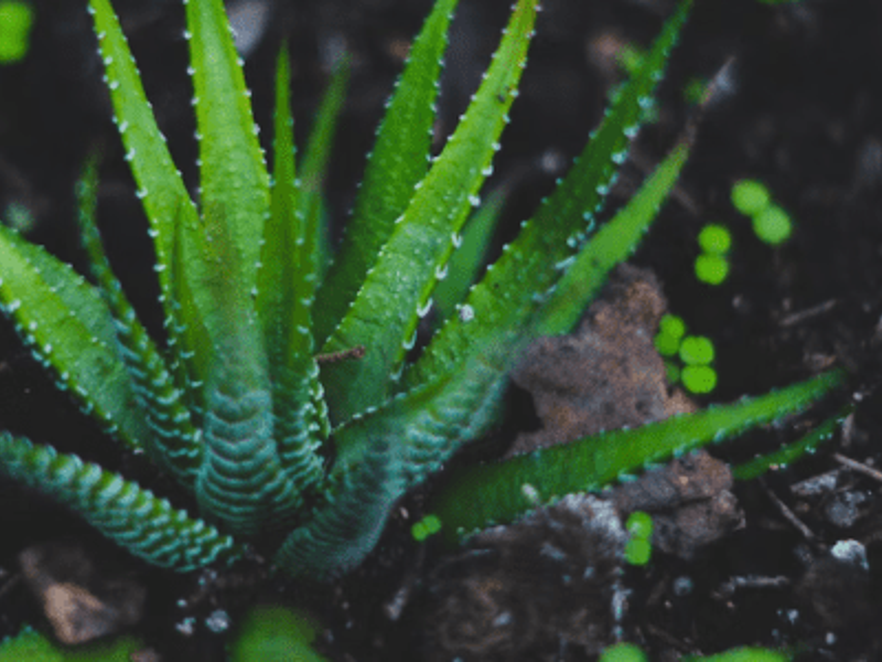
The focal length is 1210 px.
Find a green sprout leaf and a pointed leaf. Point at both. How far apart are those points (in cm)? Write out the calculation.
Green sprout leaf: pixel (603, 460), depth ≈ 11.1 cm
Pointed leaf: pixel (3, 272), depth ≈ 11.1 cm
Gap in the image plane ≈ 5.8 cm
Depth gap = 11.1 - 11.1 = 0.0 cm
Straight-line distance = √(gap in the image plane² + depth gap²) = √(5.8² + 0.0²) = 5.8 cm
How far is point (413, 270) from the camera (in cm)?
11.2
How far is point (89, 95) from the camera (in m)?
0.160
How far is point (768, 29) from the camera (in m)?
0.170
